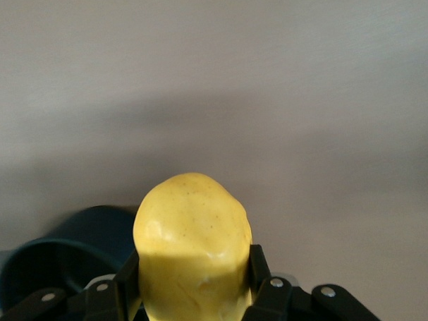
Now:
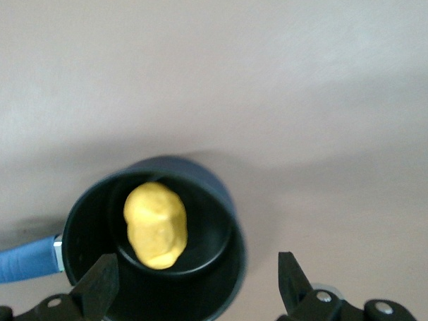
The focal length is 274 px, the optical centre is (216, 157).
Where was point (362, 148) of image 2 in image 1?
[305, 221]
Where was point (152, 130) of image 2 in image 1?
[100, 180]
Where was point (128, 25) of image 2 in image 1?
[78, 80]
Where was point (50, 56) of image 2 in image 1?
[9, 104]
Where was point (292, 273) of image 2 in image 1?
on the gripper
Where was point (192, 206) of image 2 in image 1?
hidden
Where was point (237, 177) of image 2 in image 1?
hidden
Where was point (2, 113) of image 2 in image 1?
out of view
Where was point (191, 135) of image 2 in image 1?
[135, 188]
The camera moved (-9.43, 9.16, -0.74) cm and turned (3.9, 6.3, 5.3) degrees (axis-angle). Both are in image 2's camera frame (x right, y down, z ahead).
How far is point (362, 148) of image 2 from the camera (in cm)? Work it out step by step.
Same point in image 1: (305, 221)
Lens distortion: small
With the camera's turn undone = (305, 221) rotated by (-3.9, -6.3, -5.3) degrees = (280, 232)
Parallax in y = 232 - 148 = 84 px
Pixels from centre = 232 - 157 = 75 px
Depth = (focal length * move down - pixels from centre * move ahead) / parallax = (274 * 9.16 - 75 * (-0.74)) / 84 = (2509.84 - (-55.5)) / 84 = 2565.34 / 84 = 30.5 cm
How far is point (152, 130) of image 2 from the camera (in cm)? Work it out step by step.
Same point in image 1: (100, 180)
Lens distortion: small
With the camera's turn undone = (100, 180) rotated by (-3.9, -6.3, -5.3) degrees = (65, 214)
Parallax in x = 65 - 152 = -87 px
Pixels from centre = 65 - 216 = -151 px
Depth = (focal length * move right - pixels from centre * move ahead) / parallax = (274 * (-9.43) - (-151) * (-0.74)) / (-87) = (-2583.82 - 111.74) / (-87) = -2695.56 / (-87) = 31.0 cm
